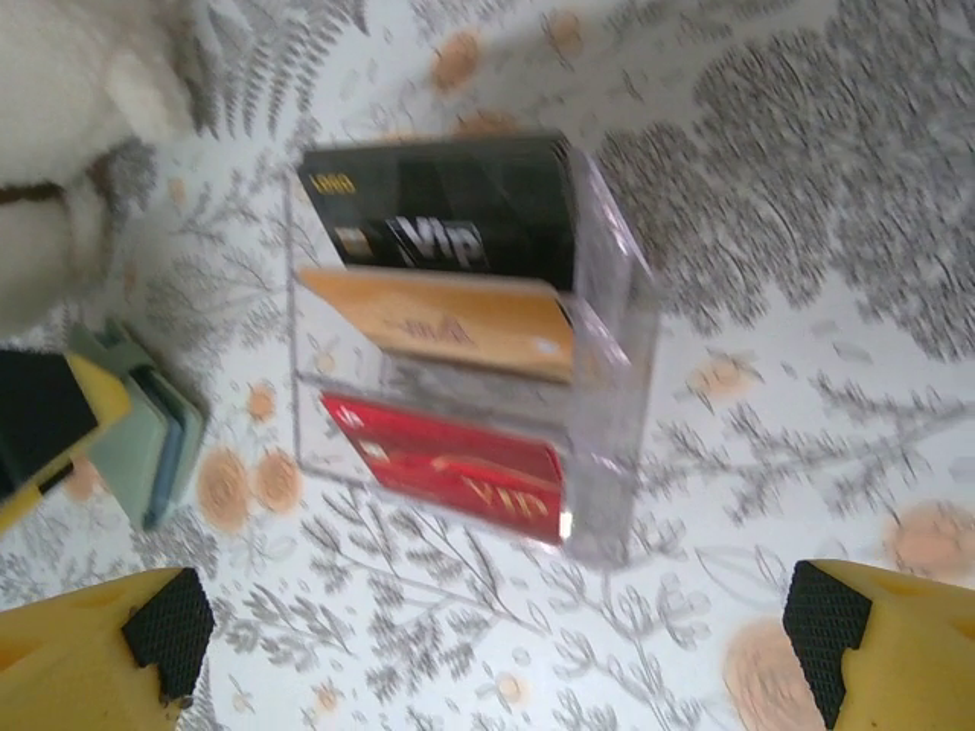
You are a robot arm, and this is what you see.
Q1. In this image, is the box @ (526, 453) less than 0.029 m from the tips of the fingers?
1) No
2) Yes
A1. 1

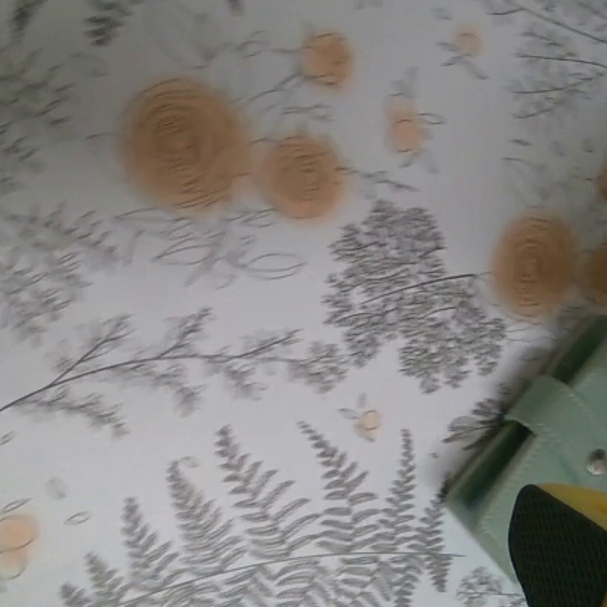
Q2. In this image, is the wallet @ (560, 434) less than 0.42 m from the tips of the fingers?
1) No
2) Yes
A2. 2

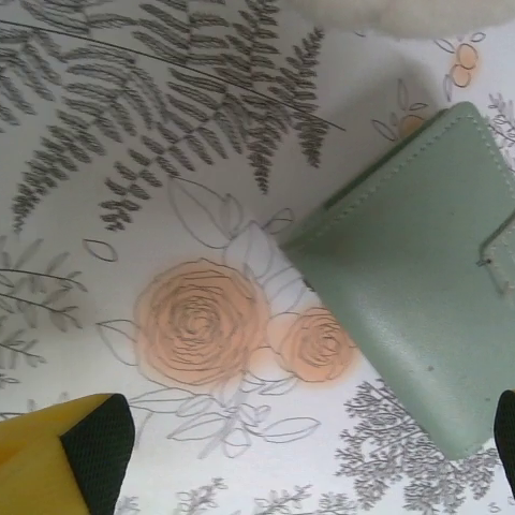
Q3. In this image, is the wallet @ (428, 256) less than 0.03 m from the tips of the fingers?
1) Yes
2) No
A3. 2

